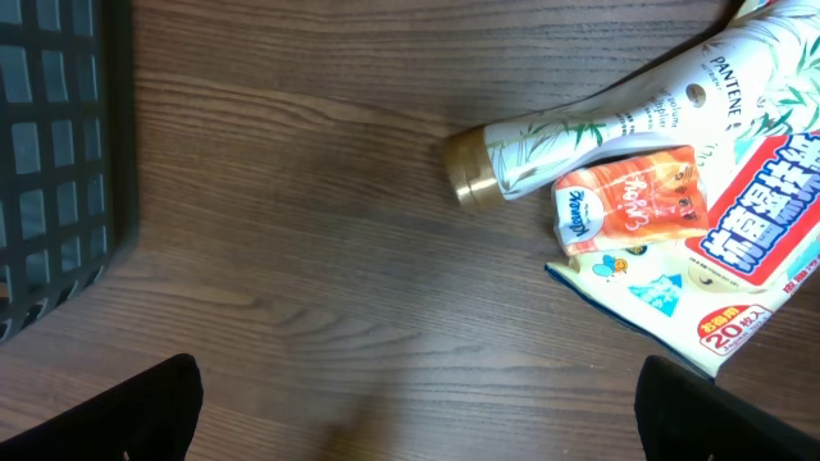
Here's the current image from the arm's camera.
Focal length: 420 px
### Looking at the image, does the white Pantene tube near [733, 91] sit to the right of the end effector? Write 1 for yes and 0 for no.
1

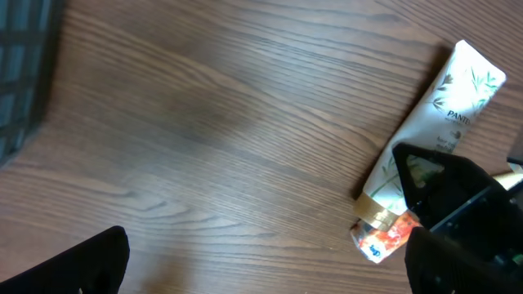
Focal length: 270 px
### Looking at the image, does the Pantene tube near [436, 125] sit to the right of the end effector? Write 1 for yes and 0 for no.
1

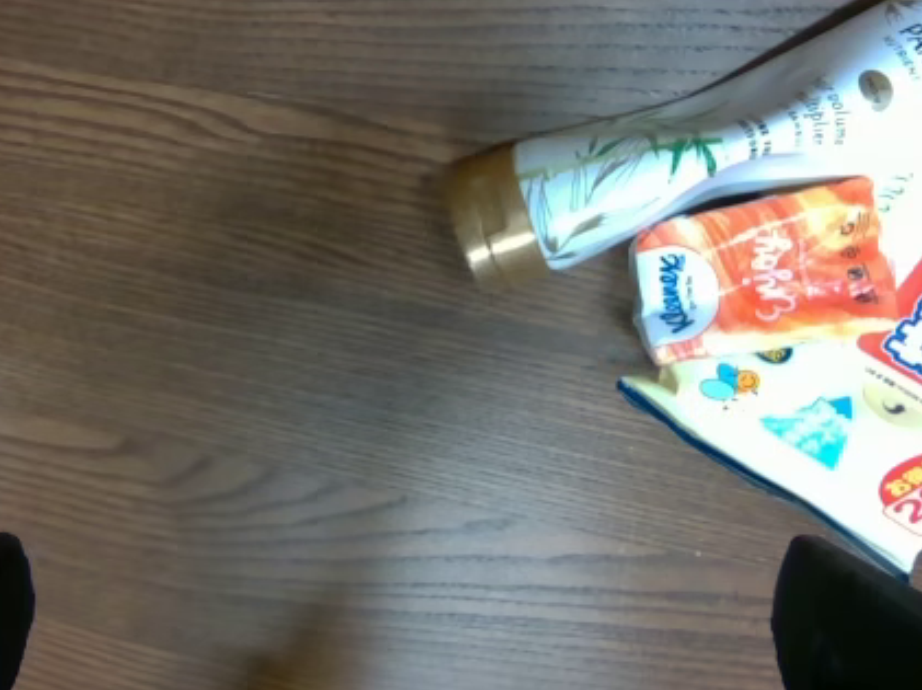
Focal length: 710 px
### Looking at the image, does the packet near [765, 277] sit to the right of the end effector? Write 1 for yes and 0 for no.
1

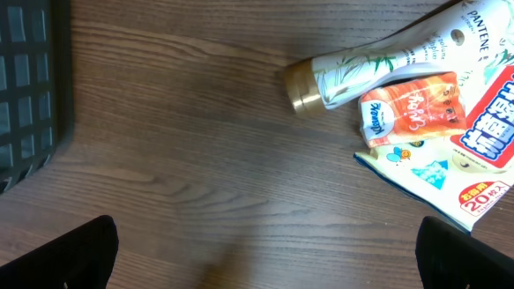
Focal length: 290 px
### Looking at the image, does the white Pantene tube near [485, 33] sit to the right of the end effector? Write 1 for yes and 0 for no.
1

